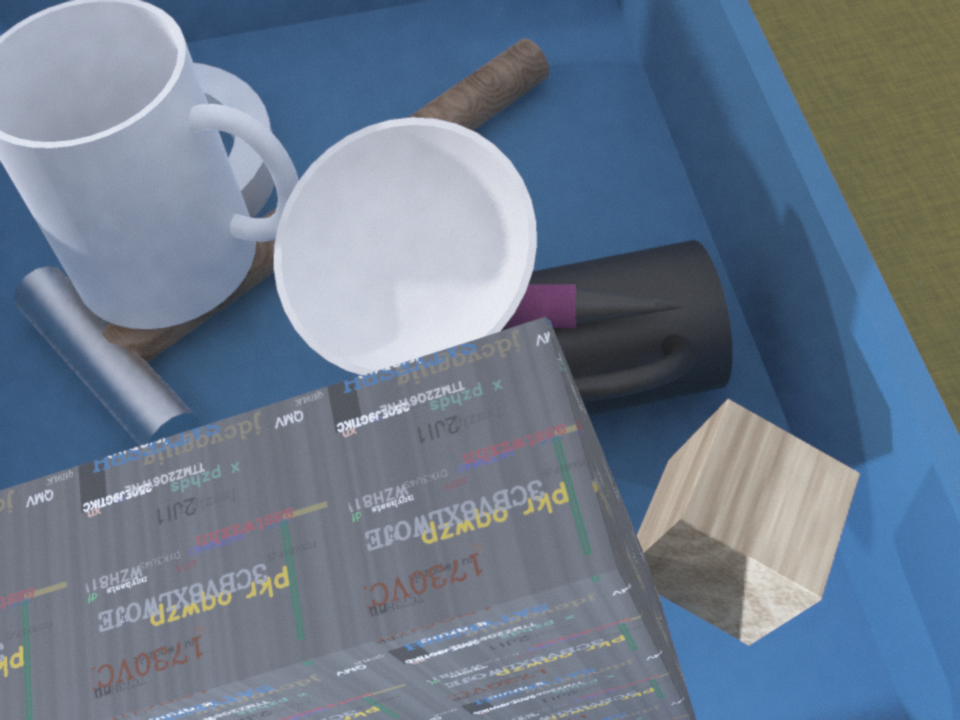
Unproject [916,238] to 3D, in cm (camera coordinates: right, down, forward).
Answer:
(21.5, -6.0, 60.7)

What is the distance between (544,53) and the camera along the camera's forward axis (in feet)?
2.223

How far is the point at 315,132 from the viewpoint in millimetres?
652

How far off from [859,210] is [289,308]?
0.304 meters

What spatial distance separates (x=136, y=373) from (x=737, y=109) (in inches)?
11.32

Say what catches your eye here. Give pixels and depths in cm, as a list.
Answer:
- mug (136, 179): 48.1 cm
- block (746, 524): 38.7 cm

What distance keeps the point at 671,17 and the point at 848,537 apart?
26.5 centimetres

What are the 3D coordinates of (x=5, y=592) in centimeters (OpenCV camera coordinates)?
(-10.1, 4.9, 26.2)

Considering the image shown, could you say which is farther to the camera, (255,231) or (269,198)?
(269,198)

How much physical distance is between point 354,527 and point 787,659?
0.299 meters

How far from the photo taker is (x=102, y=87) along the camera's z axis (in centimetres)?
54.2

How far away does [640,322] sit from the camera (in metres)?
0.507

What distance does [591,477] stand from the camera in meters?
0.242

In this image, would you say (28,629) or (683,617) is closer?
(28,629)

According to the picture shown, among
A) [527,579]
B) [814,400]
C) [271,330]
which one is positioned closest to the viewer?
[527,579]

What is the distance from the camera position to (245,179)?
1.983 ft

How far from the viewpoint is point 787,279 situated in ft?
1.686

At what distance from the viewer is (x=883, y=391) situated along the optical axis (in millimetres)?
440
